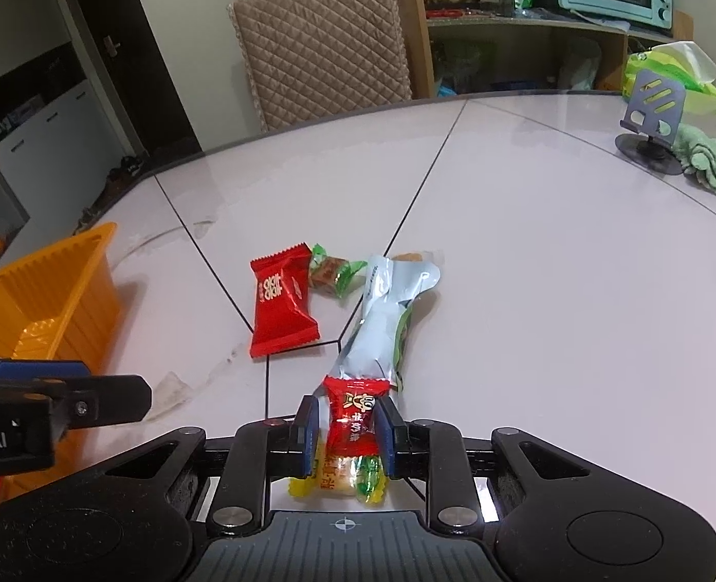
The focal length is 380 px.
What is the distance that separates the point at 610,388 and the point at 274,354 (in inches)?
7.89

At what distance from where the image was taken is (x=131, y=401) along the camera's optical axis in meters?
0.131

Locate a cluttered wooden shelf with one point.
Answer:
[526, 25]

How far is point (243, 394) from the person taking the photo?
0.707 feet

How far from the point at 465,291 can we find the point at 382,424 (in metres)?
0.146

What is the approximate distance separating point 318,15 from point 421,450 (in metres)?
1.055

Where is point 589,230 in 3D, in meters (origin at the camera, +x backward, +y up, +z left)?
(-0.257, 0.049, -0.179)

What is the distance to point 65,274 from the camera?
0.274 meters

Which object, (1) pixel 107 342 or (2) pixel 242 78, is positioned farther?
(2) pixel 242 78

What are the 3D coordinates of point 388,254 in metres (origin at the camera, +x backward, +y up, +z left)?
(-0.274, 0.026, -0.022)

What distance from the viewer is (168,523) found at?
0.158 ft

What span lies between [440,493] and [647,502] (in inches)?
1.66

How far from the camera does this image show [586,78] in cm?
88.7

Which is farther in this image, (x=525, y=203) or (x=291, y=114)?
(x=291, y=114)

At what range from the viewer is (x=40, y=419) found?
0.075m

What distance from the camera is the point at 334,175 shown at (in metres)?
0.365

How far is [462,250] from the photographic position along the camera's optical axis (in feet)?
0.866
